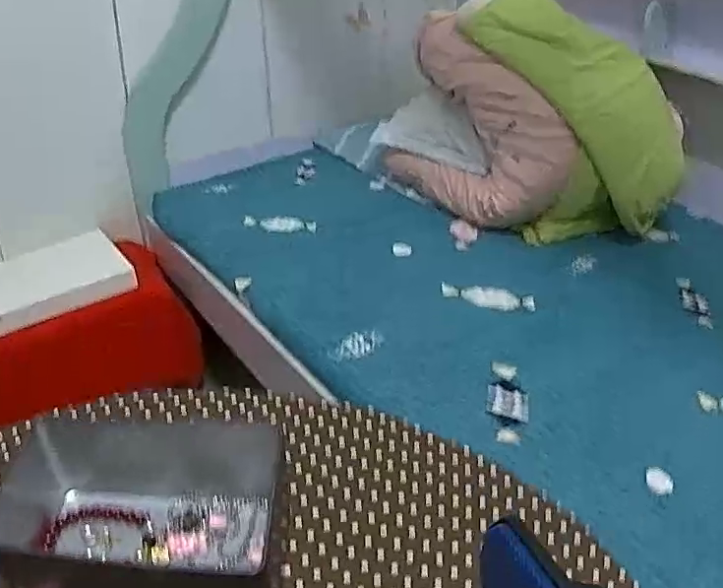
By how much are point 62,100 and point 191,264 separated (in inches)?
20.81

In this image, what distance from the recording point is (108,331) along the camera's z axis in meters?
1.23

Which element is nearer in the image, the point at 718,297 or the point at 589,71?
the point at 718,297

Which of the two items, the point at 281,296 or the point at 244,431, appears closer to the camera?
the point at 244,431

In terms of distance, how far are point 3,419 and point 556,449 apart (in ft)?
3.62

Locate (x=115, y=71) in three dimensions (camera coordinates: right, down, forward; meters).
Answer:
(-0.575, -0.561, 1.335)

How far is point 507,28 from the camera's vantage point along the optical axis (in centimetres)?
123.7

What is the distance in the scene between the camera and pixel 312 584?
11.51 inches

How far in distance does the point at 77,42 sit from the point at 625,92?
124.5cm

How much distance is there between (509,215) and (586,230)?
0.660 ft

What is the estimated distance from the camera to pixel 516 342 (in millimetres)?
968

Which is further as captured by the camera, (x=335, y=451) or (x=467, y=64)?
(x=467, y=64)

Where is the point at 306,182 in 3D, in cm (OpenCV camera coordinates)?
(-13.6, -28.7, 155.2)

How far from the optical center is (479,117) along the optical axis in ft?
4.24

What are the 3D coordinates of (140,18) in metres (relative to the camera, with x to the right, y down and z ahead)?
(-0.507, -0.691, 1.313)

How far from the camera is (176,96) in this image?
4.757 ft

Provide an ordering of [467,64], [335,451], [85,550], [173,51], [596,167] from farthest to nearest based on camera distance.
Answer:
[173,51]
[467,64]
[596,167]
[335,451]
[85,550]

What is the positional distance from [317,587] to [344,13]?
1657mm

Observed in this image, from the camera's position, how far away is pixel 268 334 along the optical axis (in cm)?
103.8

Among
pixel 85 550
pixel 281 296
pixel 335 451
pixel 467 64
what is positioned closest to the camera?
pixel 85 550

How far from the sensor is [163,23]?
135.4 cm

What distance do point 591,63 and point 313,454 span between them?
3.809ft

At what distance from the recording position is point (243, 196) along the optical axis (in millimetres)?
1482
